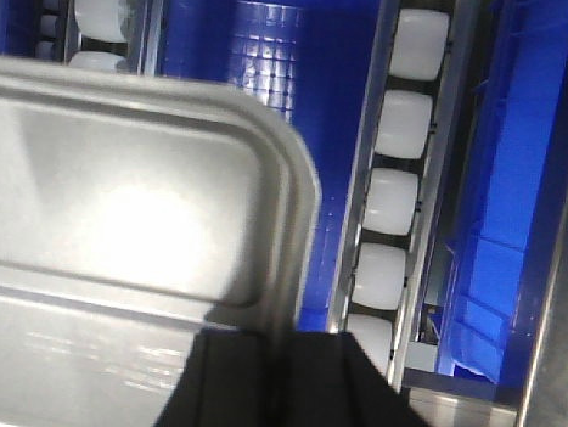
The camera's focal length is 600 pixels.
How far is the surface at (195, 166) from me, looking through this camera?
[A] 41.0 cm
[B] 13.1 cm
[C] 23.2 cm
[B] 13.1 cm
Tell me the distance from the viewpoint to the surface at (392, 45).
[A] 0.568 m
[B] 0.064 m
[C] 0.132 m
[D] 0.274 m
[D] 0.274 m
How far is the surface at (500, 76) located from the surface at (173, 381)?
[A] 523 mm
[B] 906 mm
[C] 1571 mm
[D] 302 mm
[A] 523 mm
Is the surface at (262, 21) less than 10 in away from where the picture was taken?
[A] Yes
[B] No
[B] No
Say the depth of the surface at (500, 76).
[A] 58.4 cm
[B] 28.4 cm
[A] 58.4 cm
